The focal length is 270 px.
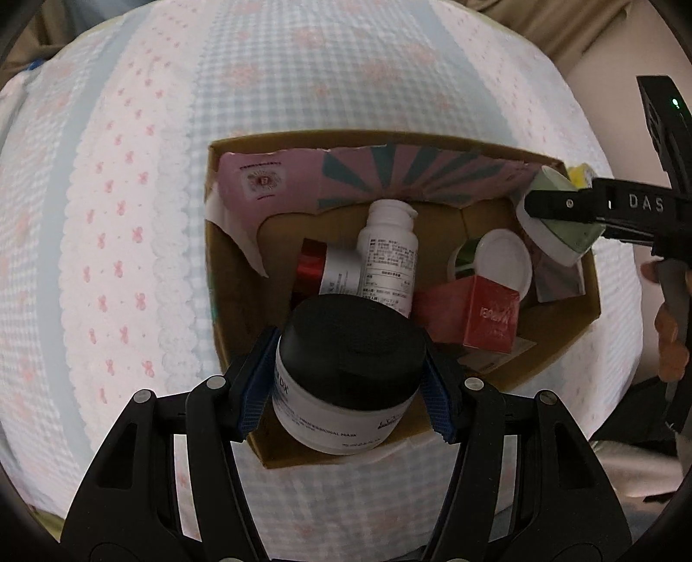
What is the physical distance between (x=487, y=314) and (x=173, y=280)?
8.94 inches

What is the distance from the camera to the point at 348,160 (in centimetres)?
15.0

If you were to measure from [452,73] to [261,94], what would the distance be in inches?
10.65

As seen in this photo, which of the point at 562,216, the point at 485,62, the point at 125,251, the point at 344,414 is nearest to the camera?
the point at 344,414

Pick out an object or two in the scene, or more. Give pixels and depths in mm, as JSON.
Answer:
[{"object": "red carton", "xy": [480, 311], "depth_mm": 133}, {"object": "red-capped tube", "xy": [322, 268], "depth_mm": 165}, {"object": "open cardboard box", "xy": [233, 302], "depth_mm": 127}, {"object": "white pill bottle", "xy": [389, 255], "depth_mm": 181}, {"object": "small white-lidded pot", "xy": [501, 263], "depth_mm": 192}, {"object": "black lid", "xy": [346, 363], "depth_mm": 78}]

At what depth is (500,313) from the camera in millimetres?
135

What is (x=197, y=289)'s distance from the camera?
188 mm

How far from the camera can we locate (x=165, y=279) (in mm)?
183

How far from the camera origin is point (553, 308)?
22.5cm

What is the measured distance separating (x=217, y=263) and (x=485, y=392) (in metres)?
0.119

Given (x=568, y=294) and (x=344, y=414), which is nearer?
(x=344, y=414)

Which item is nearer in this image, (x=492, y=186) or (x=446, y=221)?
(x=492, y=186)

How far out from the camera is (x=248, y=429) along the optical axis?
2.59 inches

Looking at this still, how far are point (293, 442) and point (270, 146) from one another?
15.6cm

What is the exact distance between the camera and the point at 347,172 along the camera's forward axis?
0.164 metres

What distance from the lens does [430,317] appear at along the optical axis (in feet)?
0.567

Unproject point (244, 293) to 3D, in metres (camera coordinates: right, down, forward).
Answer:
(-0.059, 0.015, 0.148)

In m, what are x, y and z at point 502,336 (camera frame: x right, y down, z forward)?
(0.092, 0.040, 0.133)
